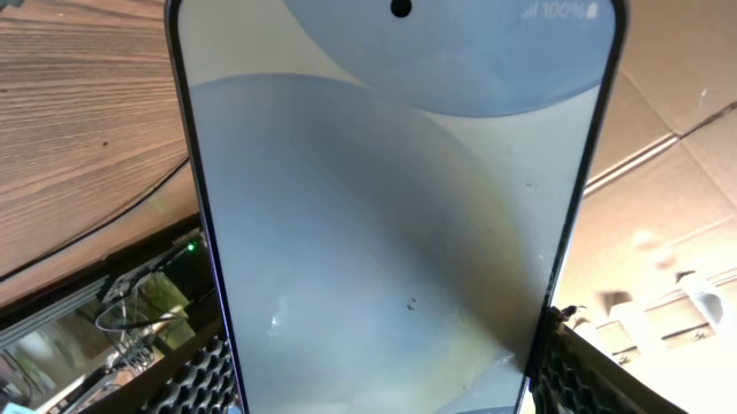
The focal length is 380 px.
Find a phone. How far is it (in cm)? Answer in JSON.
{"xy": [393, 116], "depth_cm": 6.8}
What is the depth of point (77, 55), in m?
0.175
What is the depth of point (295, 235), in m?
0.077
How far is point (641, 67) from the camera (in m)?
0.685
